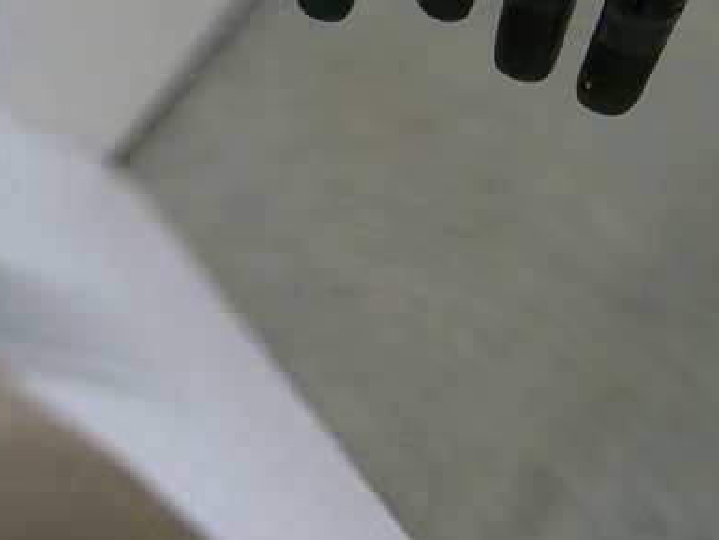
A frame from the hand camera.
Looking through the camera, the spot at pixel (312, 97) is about 30in away.
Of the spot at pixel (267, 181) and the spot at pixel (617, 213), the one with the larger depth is the spot at pixel (267, 181).
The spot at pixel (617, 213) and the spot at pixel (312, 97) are 13in apart.
